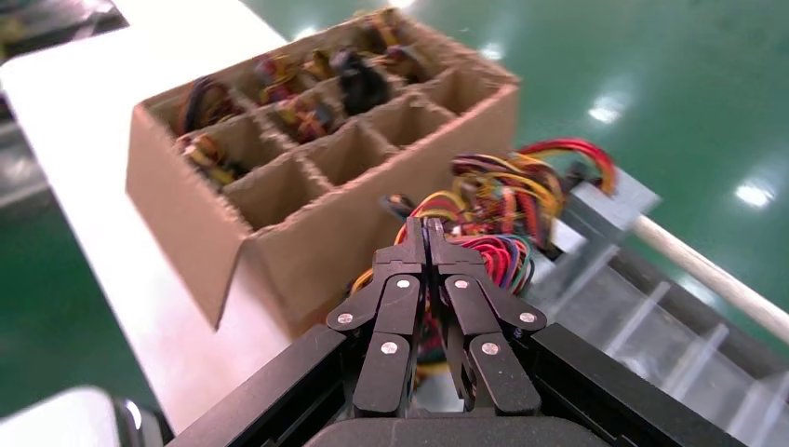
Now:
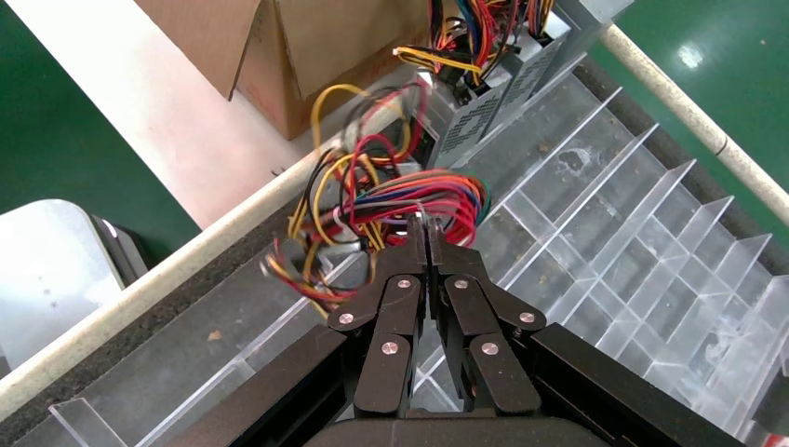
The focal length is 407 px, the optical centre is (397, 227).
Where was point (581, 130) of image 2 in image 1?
[627, 333]
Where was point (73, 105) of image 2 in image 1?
hidden
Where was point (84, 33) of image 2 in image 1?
[125, 247]
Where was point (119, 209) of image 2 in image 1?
hidden
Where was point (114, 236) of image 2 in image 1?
[138, 425]
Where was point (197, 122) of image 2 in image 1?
[207, 329]
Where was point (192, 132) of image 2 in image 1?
[200, 340]
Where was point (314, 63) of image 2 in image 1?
[307, 287]
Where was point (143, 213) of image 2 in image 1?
hidden
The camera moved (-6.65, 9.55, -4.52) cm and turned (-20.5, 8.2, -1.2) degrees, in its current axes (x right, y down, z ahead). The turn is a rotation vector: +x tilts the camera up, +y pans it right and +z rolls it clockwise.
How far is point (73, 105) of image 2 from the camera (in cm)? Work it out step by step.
In image 1: hidden, so can't triangulate
Depth ≈ 137.8 cm
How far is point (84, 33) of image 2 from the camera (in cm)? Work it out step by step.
In image 1: (125, 247)
Lens distortion: small
With the camera's turn undone = (125, 247) rotated by (20.5, -8.2, 1.2) degrees = (13, 82)
Disparity in x = 13 - 84 = -71 px
Pixels from centre = 13 - 397 = -384 px
Depth = (focal length · move right - pixels from centre · move ahead) / disparity = (407 · (-6.65) - (-384) · (-4.52)) / (-71) = (-2706.55 - 1735.68) / (-71) = -4442.23 / (-71) = 62.6 cm
